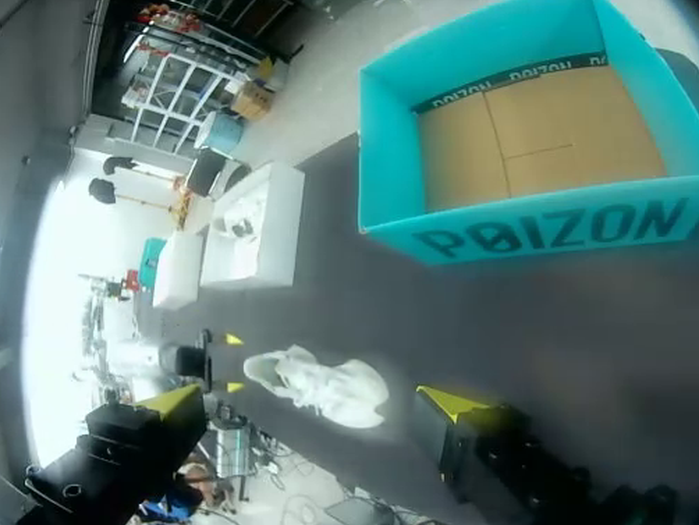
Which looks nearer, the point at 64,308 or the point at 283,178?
the point at 283,178

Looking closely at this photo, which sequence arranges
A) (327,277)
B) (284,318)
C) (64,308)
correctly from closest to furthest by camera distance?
(327,277) → (284,318) → (64,308)

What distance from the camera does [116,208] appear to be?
3458 millimetres

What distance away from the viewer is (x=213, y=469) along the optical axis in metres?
1.665

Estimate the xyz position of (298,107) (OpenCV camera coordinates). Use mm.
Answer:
(-440, -1482, 2503)

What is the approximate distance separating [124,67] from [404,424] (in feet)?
19.608

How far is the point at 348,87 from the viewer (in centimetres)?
202.9

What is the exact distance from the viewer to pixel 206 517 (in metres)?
2.108

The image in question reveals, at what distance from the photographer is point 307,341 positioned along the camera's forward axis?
22.99 inches

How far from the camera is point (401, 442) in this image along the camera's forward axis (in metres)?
0.384

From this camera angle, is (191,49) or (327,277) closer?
(327,277)

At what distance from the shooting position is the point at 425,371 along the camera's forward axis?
0.394 meters

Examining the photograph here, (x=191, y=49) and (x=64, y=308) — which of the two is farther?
(x=64, y=308)

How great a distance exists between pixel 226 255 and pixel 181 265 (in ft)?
1.345

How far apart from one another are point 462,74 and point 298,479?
2095 millimetres

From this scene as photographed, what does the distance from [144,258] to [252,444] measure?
1.600 m

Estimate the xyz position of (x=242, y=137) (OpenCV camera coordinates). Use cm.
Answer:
(-131.7, -163.9, 336.5)

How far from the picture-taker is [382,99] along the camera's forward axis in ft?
1.345

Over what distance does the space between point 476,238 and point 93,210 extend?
16.395 ft

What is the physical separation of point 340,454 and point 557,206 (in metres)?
0.505

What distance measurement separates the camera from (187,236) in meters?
1.183

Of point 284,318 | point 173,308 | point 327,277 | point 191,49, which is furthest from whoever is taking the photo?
point 191,49

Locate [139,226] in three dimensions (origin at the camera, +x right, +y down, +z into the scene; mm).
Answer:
(-3215, -627, 3706)
